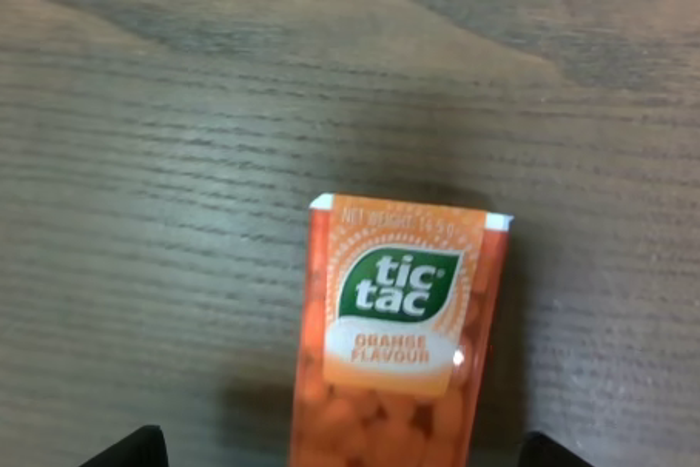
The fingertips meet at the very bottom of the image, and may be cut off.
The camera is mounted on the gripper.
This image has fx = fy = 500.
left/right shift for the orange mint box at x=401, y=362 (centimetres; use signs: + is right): 1.3
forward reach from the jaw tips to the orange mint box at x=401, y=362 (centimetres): 0.9
